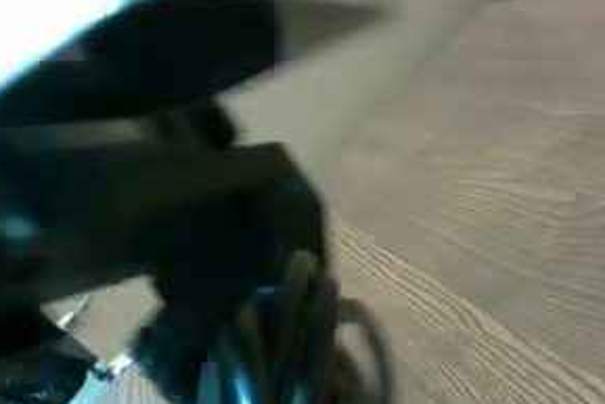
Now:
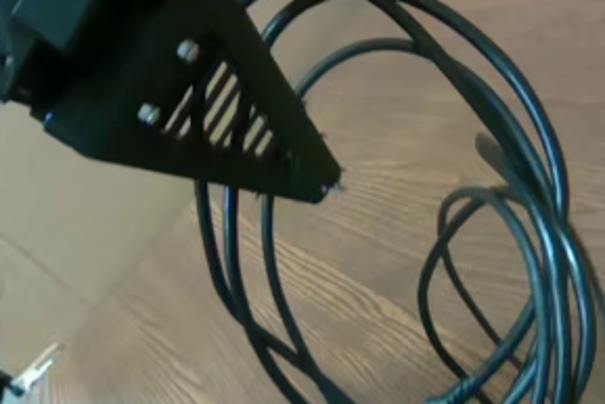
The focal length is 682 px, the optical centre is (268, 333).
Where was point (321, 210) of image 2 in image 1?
[422, 218]
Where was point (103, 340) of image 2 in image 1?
hidden
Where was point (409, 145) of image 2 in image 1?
[520, 158]
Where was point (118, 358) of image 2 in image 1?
hidden
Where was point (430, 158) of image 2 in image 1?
[542, 172]
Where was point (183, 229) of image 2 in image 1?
hidden
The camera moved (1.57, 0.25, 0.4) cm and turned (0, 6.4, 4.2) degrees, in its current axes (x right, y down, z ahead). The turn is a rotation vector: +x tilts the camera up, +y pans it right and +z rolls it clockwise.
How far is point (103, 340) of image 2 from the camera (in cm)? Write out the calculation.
Same point in image 1: hidden, so can't triangulate
Depth by eye ≈ 87.5 cm
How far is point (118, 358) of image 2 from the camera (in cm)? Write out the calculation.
Same point in image 1: hidden, so can't triangulate
Depth by eye ≈ 81.0 cm
